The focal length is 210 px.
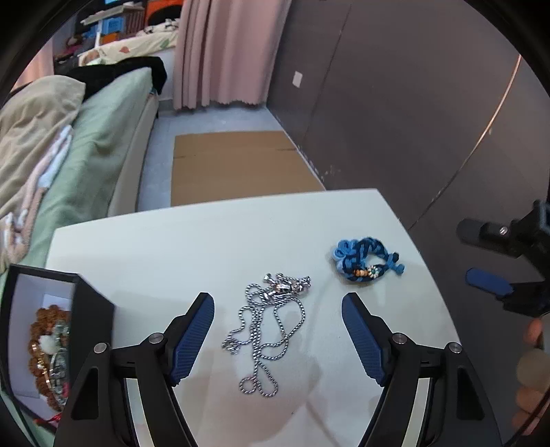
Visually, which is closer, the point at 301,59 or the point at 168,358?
the point at 168,358

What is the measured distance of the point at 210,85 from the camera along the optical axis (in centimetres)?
112.8

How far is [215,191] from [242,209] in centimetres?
68.3

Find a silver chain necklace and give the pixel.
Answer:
(272,320)

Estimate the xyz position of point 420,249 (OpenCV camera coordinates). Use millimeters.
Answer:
(449, 32, 552)

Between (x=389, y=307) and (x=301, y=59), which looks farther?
(x=301, y=59)

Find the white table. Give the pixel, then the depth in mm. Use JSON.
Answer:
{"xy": [193, 241], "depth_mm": 188}

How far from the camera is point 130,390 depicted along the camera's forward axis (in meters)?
0.100

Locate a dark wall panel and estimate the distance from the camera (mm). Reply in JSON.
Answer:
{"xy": [395, 103], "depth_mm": 506}

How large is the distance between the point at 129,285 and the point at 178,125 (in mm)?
1339

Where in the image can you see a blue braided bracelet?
[366, 265]

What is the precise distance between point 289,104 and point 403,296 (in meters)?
1.315

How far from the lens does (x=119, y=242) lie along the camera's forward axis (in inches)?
6.57

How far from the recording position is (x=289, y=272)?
19.0cm

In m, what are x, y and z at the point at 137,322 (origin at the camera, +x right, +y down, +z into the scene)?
(-0.111, 0.067, 0.134)

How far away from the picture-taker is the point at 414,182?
0.533m

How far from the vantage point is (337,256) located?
0.195 meters

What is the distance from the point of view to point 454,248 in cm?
43.4

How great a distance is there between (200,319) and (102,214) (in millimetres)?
421

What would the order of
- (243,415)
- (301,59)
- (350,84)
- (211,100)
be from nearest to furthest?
(243,415) < (350,84) < (301,59) < (211,100)

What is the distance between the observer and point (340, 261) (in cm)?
19.2

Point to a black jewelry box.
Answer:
[83,309]
